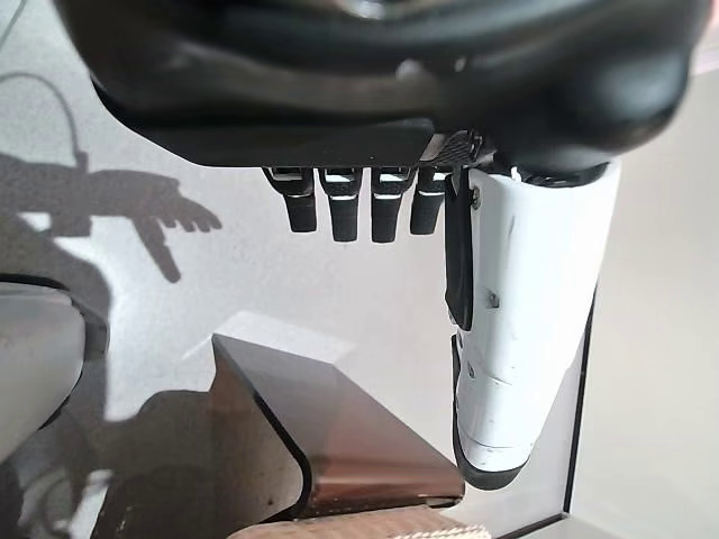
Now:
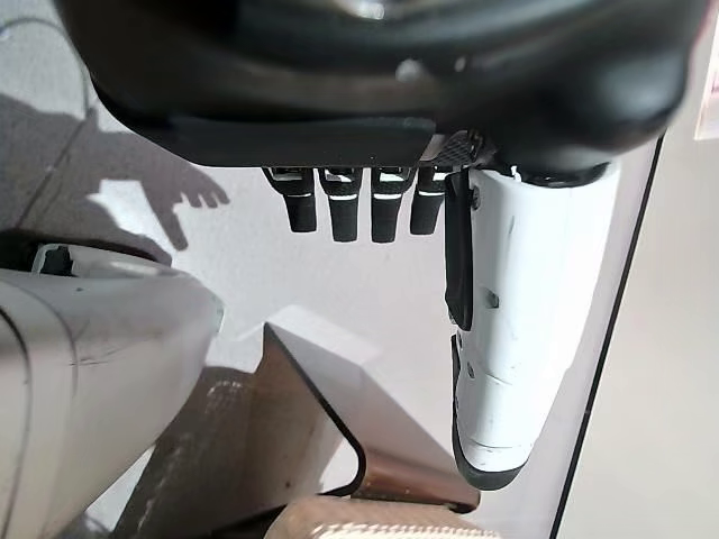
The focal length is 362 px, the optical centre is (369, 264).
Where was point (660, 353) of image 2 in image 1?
[641, 300]
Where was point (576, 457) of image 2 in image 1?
[575, 418]
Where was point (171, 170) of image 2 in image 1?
[65, 177]
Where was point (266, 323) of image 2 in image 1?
[214, 335]
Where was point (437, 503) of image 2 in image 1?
[416, 503]
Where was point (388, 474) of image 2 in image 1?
[347, 484]
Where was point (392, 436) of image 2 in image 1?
[358, 436]
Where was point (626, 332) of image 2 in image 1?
[606, 285]
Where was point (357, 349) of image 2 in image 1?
[326, 346]
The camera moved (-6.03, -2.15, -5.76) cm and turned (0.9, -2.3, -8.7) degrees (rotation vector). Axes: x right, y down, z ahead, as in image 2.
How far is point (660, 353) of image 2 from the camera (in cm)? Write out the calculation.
Same point in image 1: (641, 300)
Lens distortion: small
Corrected for the turn = (641, 300) rotated by (-0.9, 2.3, 8.7) degrees = (656, 350)
Parallax in x = 656 − 660 = -4 px, too small to triangulate
Depth ≈ 132.7 cm
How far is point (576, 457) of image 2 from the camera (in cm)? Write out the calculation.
Same point in image 1: (575, 418)
Lens distortion: small
Corrected for the turn = (575, 418) rotated by (-0.9, 2.3, 8.7) degrees = (569, 460)
Parallax in x = 569 − 576 = -7 px, too small to triangulate
Depth ≈ 143.3 cm
